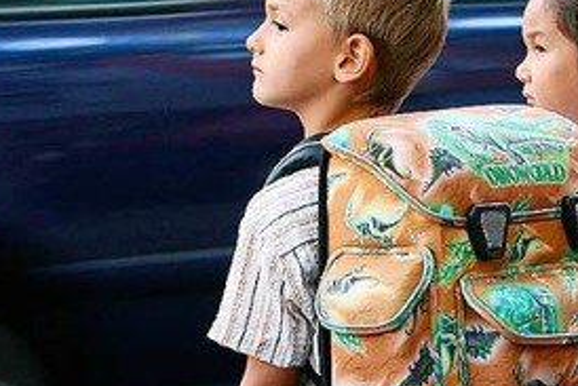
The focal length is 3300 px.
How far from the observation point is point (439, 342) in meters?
3.88

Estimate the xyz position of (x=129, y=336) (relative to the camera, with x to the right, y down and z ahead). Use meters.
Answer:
(-0.33, 0.29, 6.74)

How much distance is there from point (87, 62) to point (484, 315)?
2.81m

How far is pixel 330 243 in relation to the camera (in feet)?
12.9

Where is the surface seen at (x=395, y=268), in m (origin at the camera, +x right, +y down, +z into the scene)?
(0.12, 0.09, 3.85)

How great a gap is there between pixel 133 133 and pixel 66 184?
20 centimetres

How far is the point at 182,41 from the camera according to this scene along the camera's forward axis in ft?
22.2

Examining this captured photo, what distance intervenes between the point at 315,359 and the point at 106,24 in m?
2.70

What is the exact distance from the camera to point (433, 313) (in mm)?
3874

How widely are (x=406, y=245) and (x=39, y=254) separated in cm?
278

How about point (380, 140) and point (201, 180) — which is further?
point (201, 180)

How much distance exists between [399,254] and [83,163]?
110 inches

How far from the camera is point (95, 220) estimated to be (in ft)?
21.7

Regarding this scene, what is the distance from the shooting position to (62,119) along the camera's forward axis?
21.5 ft

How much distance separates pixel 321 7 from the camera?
4.23 m

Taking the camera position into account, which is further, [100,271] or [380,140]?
[100,271]

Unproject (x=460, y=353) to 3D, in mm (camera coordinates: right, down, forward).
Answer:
(203, 189, 3899)

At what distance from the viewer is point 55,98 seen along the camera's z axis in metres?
6.56

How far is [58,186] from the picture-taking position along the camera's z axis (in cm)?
656

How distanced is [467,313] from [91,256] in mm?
2799

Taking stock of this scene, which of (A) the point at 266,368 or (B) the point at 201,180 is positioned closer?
(A) the point at 266,368
